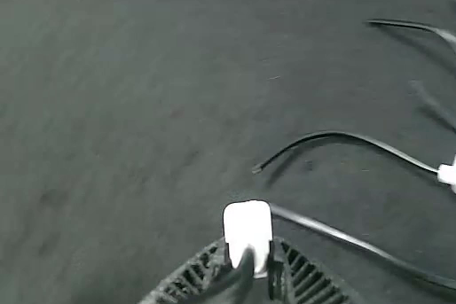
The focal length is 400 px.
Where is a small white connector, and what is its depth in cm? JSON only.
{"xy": [247, 220], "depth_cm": 13.5}
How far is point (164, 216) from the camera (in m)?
0.262
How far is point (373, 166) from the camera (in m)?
0.253
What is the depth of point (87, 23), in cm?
35.6
